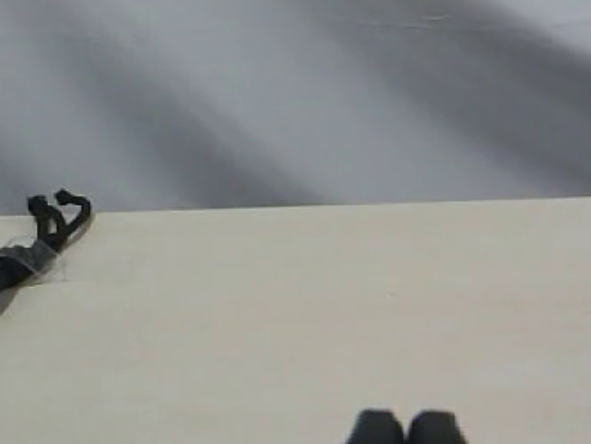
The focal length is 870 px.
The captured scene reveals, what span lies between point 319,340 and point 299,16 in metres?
0.373

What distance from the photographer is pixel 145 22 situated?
0.823 meters

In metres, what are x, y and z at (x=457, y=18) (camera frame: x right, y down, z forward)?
(0.147, -0.185, 0.791)

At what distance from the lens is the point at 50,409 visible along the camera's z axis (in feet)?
1.666

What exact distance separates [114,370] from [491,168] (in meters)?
0.466

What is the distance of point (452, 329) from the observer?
0.533 m

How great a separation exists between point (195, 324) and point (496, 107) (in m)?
0.401

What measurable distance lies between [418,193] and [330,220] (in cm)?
20.3

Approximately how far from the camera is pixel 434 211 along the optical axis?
2.308 ft

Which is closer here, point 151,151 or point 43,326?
point 43,326

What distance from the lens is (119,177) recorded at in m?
0.910

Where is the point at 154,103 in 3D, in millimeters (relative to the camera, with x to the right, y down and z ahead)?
(-134, -114, 865)

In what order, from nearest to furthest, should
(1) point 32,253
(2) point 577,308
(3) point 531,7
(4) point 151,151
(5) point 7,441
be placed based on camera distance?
(5) point 7,441 < (2) point 577,308 < (1) point 32,253 < (3) point 531,7 < (4) point 151,151

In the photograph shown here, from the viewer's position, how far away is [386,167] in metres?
0.874

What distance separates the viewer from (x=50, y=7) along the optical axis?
2.707 ft

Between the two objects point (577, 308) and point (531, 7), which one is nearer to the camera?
point (577, 308)

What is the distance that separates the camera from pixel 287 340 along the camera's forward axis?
545mm

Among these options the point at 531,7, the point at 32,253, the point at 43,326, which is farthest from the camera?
the point at 531,7

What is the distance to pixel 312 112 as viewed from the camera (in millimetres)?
853

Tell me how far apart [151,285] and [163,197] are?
28.9cm

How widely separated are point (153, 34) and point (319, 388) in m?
0.453

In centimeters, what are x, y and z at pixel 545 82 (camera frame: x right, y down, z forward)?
(23.6, -13.2, 81.0)

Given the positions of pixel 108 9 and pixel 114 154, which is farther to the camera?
pixel 114 154
